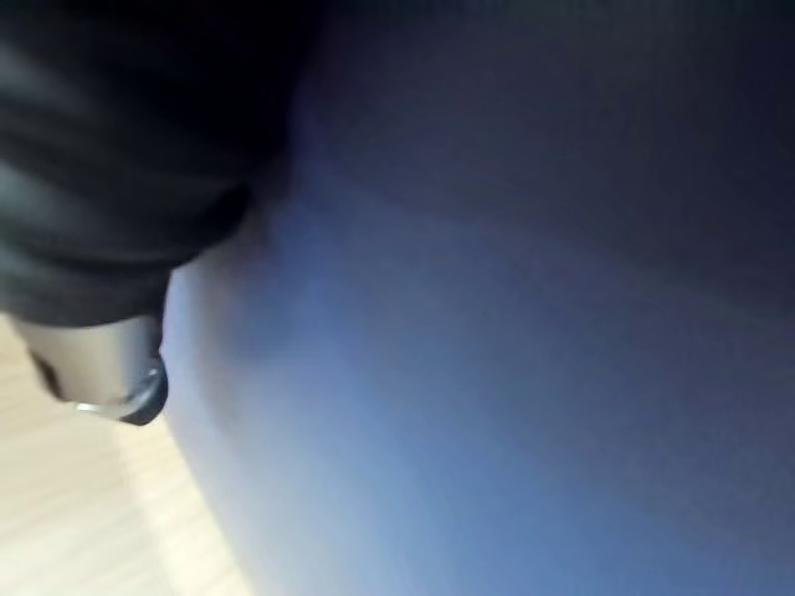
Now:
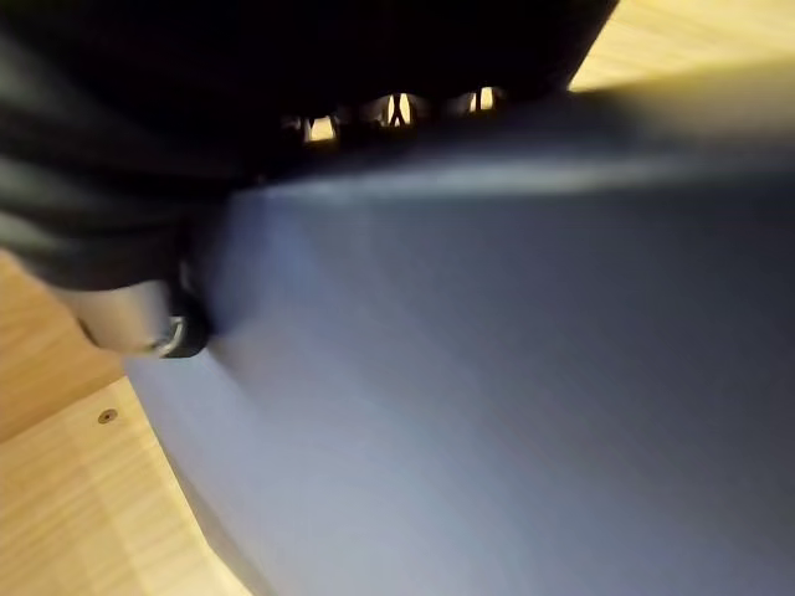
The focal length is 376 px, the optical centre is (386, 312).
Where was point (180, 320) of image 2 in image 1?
on the gripper
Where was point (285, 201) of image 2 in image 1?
moved
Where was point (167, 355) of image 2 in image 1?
on the gripper
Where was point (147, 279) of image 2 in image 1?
on the gripper
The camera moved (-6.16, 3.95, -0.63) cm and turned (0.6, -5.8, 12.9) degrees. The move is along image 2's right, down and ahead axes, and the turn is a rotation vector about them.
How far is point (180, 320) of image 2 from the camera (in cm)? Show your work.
Match in image 1: it moves with the camera, so can't triangulate
Depth by eye ≈ 8.6 cm
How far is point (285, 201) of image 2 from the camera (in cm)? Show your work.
Match in image 1: it moved, so can't triangulate
Depth by eye ≈ 6.2 cm
